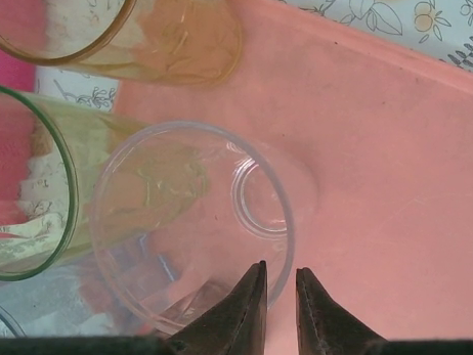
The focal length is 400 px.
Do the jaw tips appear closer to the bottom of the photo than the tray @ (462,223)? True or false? true
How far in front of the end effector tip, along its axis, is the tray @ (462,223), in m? 0.086 m
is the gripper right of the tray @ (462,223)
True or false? false
